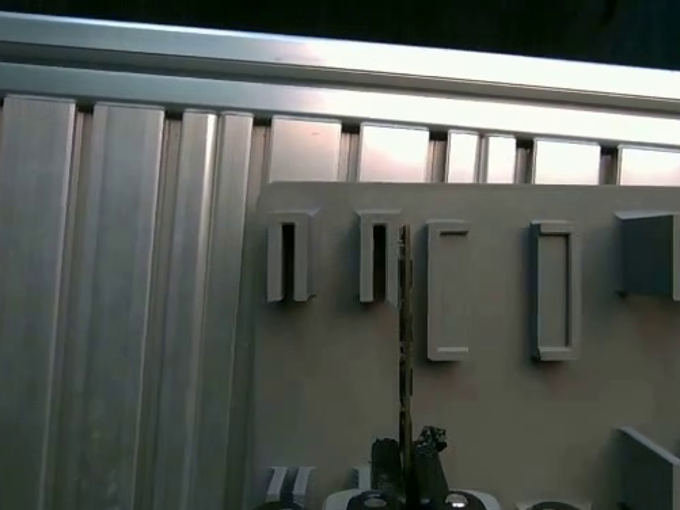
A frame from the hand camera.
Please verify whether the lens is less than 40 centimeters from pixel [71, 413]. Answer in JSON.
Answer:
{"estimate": true}
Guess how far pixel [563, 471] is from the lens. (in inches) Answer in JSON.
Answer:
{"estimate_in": 9}
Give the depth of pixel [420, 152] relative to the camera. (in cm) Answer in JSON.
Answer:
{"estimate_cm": 24}
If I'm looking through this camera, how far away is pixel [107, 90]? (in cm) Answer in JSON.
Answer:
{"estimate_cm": 24}
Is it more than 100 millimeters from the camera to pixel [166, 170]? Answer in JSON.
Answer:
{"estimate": true}
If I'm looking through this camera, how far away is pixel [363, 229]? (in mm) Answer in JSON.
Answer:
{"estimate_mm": 216}
